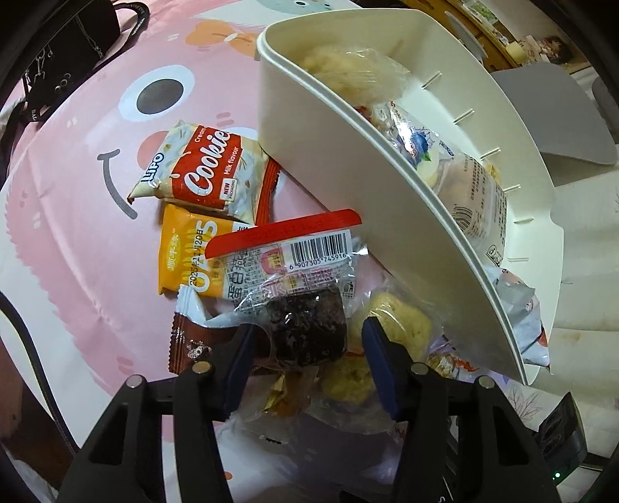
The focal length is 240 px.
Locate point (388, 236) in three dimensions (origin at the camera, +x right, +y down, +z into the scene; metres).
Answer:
(0.044, -0.014, 0.127)

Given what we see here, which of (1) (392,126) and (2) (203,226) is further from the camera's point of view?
(1) (392,126)

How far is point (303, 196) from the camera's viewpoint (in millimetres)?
157

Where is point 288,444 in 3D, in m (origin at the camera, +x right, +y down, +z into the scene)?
(-0.015, 0.137, 0.142)

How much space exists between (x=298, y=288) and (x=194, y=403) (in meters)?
0.07

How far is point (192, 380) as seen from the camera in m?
0.07

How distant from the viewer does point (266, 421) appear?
138 millimetres

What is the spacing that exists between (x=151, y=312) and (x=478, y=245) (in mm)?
243

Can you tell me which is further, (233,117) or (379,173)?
(233,117)

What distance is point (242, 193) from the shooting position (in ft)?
0.40

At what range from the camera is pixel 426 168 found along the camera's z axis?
0.487 ft

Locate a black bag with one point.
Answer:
[66, 50]

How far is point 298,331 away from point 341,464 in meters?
0.15

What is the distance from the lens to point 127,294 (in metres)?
0.12

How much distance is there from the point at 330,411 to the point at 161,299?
12.4 cm

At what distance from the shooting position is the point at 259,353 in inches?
4.48

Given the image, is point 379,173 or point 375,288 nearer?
point 379,173

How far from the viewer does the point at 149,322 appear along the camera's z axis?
122mm
